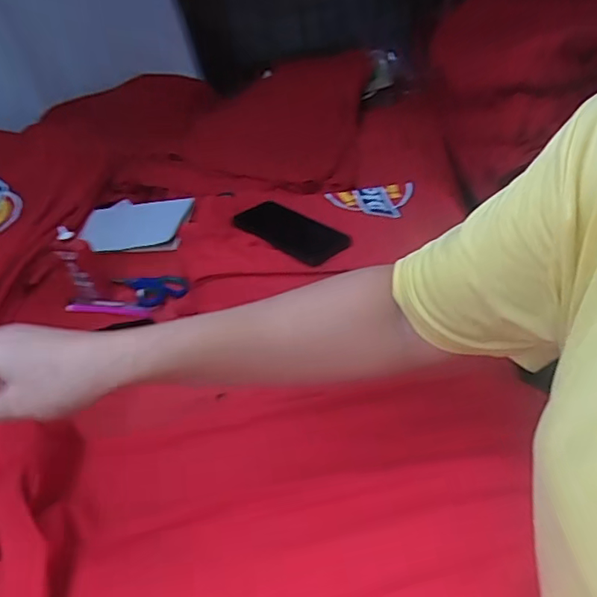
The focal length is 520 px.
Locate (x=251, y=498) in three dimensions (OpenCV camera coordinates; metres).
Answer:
(-0.040, 0.169, 0.436)

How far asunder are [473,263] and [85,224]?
86.9 centimetres

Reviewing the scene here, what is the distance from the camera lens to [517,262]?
0.938 ft

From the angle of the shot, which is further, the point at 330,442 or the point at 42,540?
the point at 330,442

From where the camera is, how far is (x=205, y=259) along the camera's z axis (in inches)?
26.53

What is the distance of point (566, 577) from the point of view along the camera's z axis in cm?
25.7

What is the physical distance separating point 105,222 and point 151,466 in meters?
0.65

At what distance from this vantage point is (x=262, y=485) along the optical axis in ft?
1.45

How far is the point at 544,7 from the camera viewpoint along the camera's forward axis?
110.8 centimetres

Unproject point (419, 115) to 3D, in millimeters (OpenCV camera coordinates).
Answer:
(267, -403, 1136)

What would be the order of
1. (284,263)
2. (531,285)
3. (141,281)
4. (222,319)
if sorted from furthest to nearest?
1. (141,281)
2. (284,263)
3. (222,319)
4. (531,285)

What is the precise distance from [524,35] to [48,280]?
1.08 m

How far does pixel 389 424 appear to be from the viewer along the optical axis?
47.4 centimetres

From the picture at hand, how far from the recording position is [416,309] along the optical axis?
1.146 ft

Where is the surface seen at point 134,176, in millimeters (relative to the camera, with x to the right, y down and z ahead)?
(-332, -248, 1048)

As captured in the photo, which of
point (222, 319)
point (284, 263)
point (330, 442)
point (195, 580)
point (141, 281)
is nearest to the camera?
point (222, 319)

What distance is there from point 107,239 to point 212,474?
700 mm

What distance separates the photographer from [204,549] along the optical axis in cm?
41.1

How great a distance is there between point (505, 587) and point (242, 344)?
0.24 m

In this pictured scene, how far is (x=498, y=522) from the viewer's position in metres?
0.39

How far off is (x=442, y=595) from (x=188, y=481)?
22.5 cm

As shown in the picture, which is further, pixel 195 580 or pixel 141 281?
pixel 141 281

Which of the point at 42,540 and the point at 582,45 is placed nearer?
the point at 42,540
